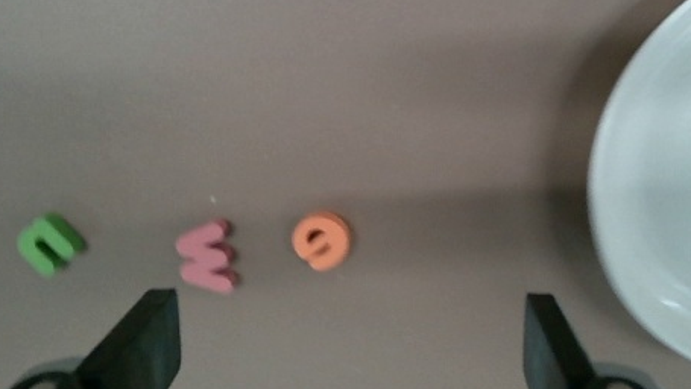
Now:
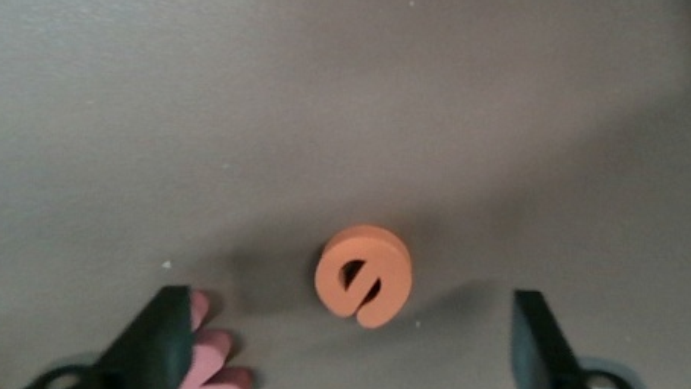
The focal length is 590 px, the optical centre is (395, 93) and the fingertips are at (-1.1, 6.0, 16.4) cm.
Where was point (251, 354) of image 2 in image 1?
[241, 265]
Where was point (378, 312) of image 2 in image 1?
[324, 262]
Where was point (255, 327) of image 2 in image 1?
[248, 249]
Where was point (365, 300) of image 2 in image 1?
[317, 253]
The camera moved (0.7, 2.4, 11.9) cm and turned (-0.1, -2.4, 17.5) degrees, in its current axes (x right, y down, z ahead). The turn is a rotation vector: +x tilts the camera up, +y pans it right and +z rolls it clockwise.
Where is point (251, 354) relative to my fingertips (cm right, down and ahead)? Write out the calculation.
Same point in image 1: (241, 265)
Lens distortion: small
With the camera's turn undone = (241, 265) rotated by (0.1, 2.4, -17.5) degrees = (325, 297)
Shift in x = 325 - 251 = 74 px
Pixels from centre = 325 - 395 = -70 px
Depth = (focal length * move right - pixels from centre * move ahead) / shift = (590 * 0.7 - (-70) * 11.9) / 74 = (413 - (-833)) / 74 = 1246 / 74 = 16.8 cm
Right of the camera = (x - centre x) * depth / focal length = (251 - 395) * 16.8 / 590 = -4.1 cm
Down from the camera = (y - centre y) * depth / focal length = (354 - 93) * 16.8 / 590 = 7.4 cm
From the fingertips = (right, down, depth) - fingertips = (-4.1, 7.4, 16.8) - (-1.1, 6.0, 16.4) = (-3.0, 1.4, 0.4) cm
Is that point where the fingertips would close? maybe
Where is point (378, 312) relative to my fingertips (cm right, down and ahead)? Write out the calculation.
Same point in image 1: (324, 262)
Lens distortion: small
With the camera's turn undone = (324, 262) rotated by (0.1, 2.4, -17.5) degrees = (402, 270)
Shift in y = 270 - 312 = -42 px
Pixels from centre = 270 - 93 = 177 px
Depth = (focal length * move down - pixels from centre * move ahead) / shift = (590 * 2.4 - 177 * 11.9) / (-42) = (1416 - 2106.3) / (-42) = -690.3 / (-42) = 16.4 cm
Right of the camera = (x - centre x) * depth / focal length = (378 - 395) * 16.4 / 590 = -0.5 cm
Down from the camera = (y - centre y) * depth / focal length = (312 - 93) * 16.4 / 590 = 6.1 cm
From the fingertips = (right, down, depth) - fingertips = (-0.5, 6.1, 16.4) - (-1.1, 6.0, 16.4) = (0.6, 0.1, 0.0) cm
Is that point where the fingertips would close? yes
